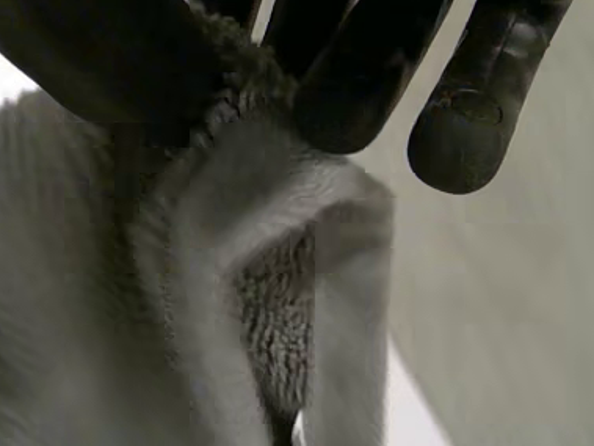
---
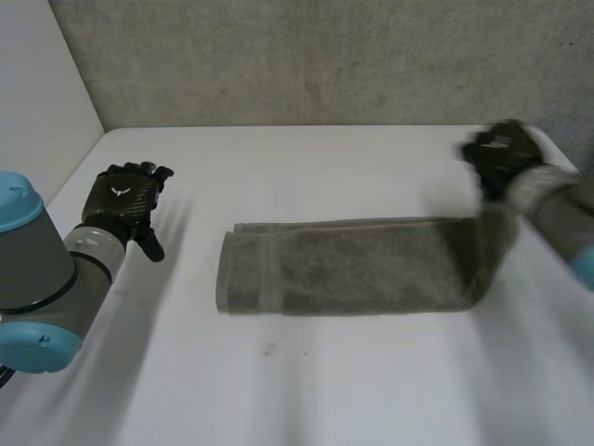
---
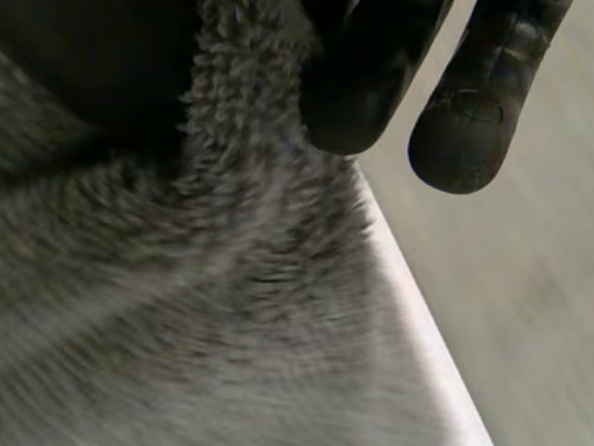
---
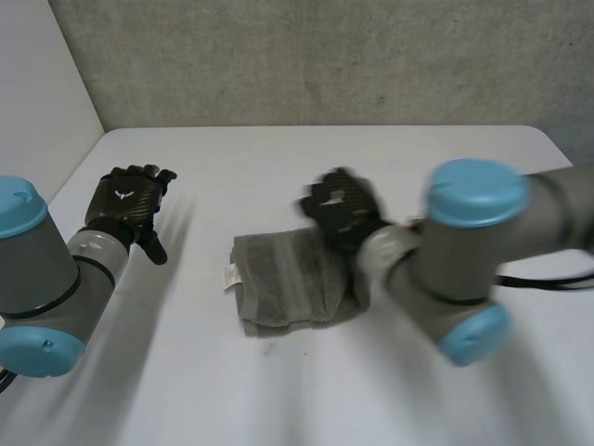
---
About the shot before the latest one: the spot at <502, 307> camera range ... 0.609 m.
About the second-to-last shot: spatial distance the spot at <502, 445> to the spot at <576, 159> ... 0.273 m.
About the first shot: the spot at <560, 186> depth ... 0.540 m.
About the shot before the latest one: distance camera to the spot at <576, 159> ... 0.591 m.
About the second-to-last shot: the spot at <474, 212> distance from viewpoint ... 0.639 m.
